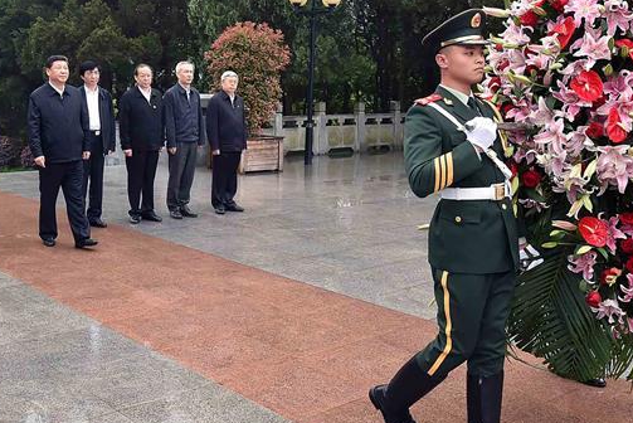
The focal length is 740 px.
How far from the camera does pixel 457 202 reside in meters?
2.98

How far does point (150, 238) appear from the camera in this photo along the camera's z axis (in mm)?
7233

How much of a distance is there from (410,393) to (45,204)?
4.73m

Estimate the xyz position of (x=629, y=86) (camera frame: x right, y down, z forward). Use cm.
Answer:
(121, -49, 302)

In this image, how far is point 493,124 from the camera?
9.64 ft

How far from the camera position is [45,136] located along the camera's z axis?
650 centimetres

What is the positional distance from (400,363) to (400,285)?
63.8 inches

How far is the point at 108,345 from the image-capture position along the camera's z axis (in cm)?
423

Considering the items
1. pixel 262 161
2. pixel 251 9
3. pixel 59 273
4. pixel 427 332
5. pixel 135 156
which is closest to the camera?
pixel 427 332

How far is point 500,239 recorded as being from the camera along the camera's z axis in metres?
2.94

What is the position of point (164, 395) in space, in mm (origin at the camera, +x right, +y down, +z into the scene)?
(-737, 887, 3581)

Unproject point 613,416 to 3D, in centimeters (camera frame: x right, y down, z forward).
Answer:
(134, 92, 366)

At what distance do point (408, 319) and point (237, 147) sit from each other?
4.31 metres

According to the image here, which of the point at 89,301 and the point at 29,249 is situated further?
the point at 29,249

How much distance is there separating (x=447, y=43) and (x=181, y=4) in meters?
19.1

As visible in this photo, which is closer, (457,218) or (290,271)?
(457,218)

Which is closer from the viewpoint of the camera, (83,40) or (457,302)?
(457,302)

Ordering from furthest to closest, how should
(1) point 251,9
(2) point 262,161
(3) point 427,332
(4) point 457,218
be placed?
(1) point 251,9 → (2) point 262,161 → (3) point 427,332 → (4) point 457,218

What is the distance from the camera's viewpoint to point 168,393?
11.9 feet

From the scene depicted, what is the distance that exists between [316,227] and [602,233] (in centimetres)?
506

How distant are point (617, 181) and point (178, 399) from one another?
215 centimetres

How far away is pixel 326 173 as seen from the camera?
13.6 meters

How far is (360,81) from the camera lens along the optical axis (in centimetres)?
2065
